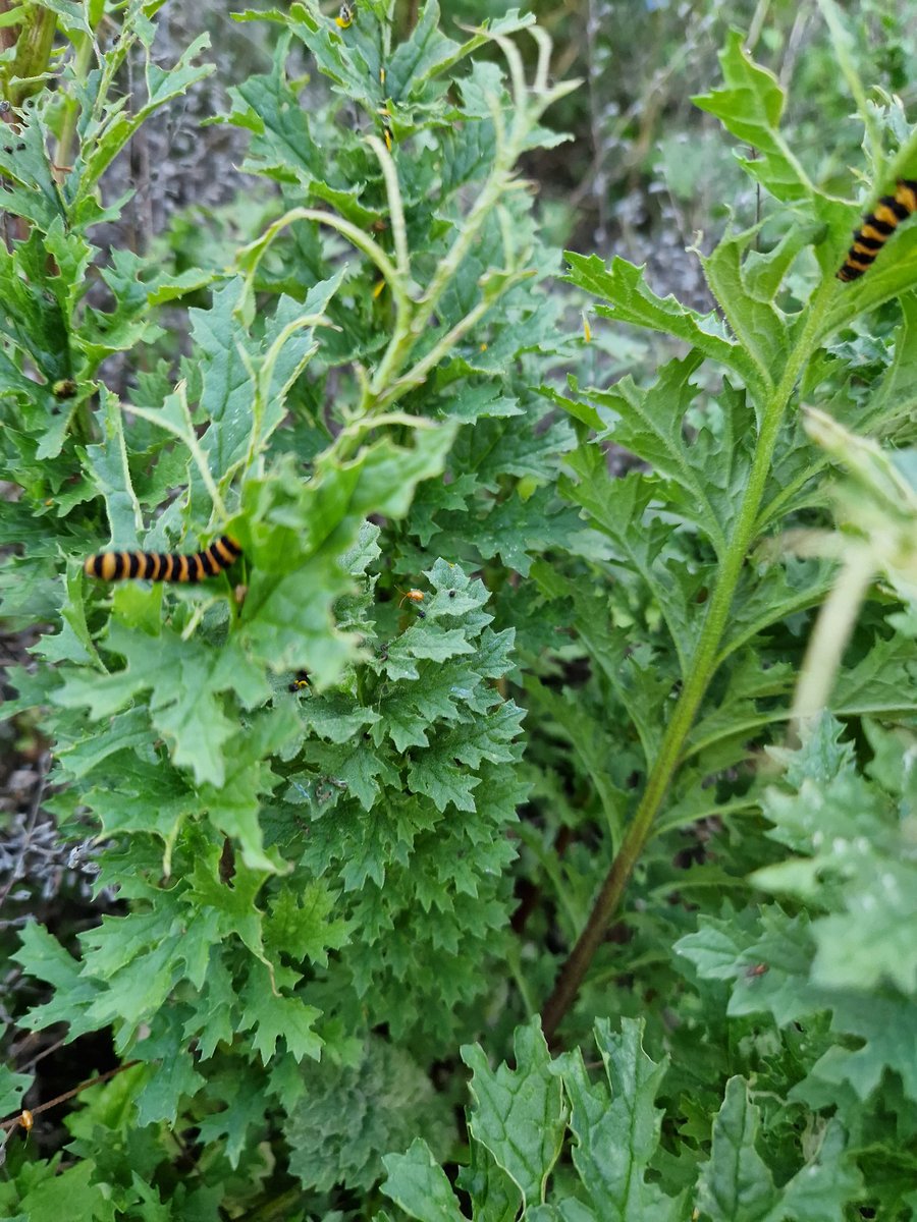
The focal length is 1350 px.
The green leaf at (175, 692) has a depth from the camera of 18 cm.
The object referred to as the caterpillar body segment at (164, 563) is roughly 2 cm long.
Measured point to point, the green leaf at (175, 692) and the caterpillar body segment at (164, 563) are 2 cm apart.
